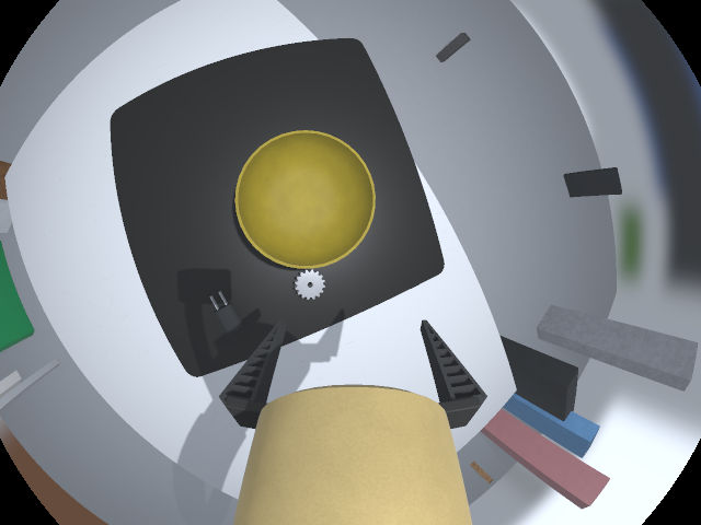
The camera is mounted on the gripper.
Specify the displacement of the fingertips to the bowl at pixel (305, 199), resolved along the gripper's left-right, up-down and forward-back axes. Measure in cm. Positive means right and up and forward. [-5.7, 5.2, 15.9]
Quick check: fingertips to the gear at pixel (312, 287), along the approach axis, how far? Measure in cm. 11.5
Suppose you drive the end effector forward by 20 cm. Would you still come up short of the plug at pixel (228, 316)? nope
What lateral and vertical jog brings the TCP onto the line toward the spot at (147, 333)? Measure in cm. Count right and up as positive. [-27.1, -7.9]
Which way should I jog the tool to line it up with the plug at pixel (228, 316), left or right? left
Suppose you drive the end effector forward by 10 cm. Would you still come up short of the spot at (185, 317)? nope
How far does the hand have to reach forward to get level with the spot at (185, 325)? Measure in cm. 6.5
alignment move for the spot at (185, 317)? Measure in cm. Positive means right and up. [-20.8, -6.4]
